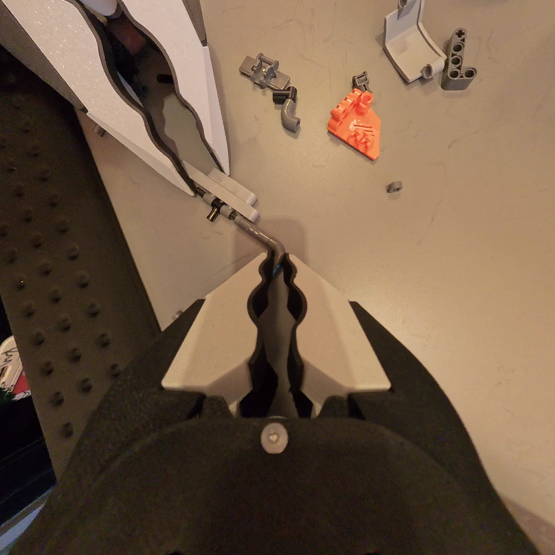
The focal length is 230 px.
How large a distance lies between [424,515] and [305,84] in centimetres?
21.2

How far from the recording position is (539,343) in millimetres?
126

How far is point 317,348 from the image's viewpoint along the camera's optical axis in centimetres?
7.4

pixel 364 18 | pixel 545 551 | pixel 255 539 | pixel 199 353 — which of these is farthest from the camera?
pixel 364 18

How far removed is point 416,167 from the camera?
144mm

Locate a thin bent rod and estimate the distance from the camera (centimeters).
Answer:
[261, 236], 15.6 centimeters

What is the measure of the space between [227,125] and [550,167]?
20.0 centimetres

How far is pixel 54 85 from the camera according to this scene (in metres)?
0.113

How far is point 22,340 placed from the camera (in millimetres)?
167

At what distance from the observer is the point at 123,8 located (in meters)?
0.105

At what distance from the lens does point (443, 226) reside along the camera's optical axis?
0.139 meters

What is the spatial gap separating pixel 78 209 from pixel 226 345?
172 mm

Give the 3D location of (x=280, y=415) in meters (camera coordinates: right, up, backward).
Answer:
(0.002, -0.089, -0.150)

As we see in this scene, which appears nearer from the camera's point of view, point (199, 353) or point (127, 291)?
point (199, 353)

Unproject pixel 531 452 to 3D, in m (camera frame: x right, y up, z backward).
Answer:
(0.134, -0.093, -0.123)

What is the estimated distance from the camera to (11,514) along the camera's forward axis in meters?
0.426

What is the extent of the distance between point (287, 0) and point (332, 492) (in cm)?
26.8

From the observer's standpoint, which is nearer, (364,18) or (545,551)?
(545,551)
